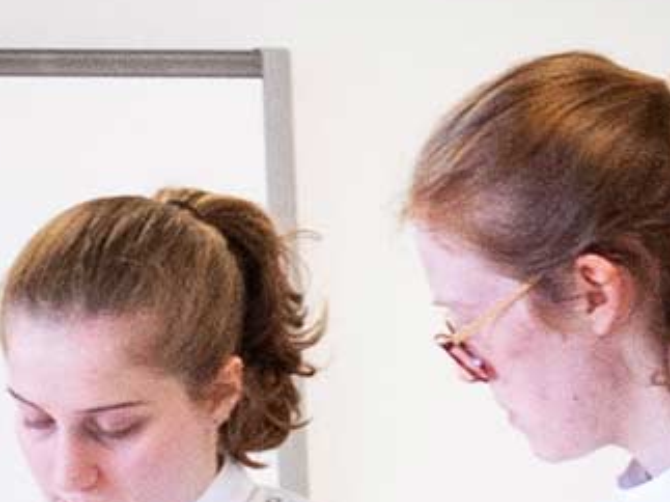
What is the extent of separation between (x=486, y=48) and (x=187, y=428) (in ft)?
3.88

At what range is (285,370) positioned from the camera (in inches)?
101

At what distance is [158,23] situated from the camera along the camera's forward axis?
136 inches

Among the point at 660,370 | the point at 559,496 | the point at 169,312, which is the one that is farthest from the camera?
the point at 559,496

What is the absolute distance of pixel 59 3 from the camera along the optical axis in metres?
3.43

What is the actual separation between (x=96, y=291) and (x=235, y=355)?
0.14m

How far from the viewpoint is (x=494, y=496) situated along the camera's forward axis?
3.51 m

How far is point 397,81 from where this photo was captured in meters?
3.50

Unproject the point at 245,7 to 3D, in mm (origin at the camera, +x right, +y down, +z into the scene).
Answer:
(-101, -273, 3474)

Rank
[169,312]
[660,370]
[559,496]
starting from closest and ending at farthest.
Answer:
[660,370], [169,312], [559,496]

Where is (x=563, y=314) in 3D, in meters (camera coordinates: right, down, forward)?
(0.15, 0.04, 2.03)

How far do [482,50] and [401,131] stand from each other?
0.44 feet

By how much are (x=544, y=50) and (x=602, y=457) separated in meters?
0.47

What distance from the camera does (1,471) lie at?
11.1ft

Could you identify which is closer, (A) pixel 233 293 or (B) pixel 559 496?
(A) pixel 233 293

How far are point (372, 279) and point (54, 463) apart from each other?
1096 mm

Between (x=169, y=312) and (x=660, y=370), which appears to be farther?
(x=169, y=312)

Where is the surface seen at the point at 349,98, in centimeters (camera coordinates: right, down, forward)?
(2, -17, 349)

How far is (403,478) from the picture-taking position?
11.5 ft

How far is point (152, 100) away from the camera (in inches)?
135

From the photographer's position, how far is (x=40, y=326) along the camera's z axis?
2425mm

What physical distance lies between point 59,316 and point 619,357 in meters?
0.55
